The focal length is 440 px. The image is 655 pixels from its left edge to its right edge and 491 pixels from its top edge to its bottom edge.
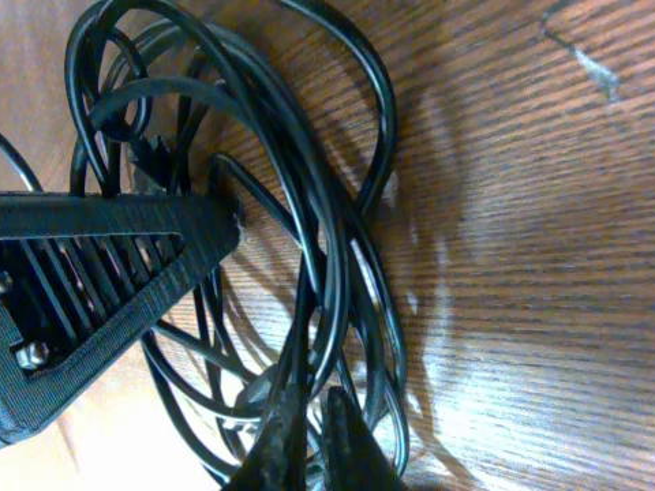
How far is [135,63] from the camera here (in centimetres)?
13.2

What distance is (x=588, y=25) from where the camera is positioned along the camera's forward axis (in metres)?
0.065

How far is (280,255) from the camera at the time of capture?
0.136 m

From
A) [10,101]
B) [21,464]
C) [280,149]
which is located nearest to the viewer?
[280,149]

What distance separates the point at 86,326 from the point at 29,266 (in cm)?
2.1

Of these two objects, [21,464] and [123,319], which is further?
[21,464]

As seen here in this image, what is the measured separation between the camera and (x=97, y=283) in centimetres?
11.9

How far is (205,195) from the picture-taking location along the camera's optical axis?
144mm

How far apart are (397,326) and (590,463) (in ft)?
0.150

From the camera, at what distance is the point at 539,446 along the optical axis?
0.093 meters

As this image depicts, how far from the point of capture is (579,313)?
3.10 inches

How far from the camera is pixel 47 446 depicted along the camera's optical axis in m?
0.733

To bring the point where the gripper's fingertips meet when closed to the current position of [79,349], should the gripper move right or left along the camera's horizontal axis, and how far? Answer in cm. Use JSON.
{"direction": "left", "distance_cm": 6.4}

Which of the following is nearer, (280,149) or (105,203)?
(280,149)

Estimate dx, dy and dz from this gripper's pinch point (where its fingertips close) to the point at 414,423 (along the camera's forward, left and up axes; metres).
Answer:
(0.023, -0.025, -0.013)

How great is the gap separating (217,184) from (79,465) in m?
0.769

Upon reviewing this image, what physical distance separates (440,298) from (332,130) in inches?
1.83

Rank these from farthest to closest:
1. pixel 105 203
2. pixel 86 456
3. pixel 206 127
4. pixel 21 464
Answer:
pixel 21 464, pixel 86 456, pixel 206 127, pixel 105 203

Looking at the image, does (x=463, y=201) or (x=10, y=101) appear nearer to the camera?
(x=463, y=201)

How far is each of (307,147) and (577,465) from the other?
0.279 feet

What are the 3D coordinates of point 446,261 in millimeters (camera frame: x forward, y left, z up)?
(95, -25, -3)

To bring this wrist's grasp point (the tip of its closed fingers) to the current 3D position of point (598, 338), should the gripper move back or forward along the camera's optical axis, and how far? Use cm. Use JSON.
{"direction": "back", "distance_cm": 1.7}

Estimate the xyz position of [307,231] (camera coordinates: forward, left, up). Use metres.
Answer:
(0.102, 0.005, 0.003)

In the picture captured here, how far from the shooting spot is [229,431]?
185 mm

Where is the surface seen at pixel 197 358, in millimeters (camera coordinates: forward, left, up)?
(209, 62, -53)

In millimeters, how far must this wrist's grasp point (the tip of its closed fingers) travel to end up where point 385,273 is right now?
33
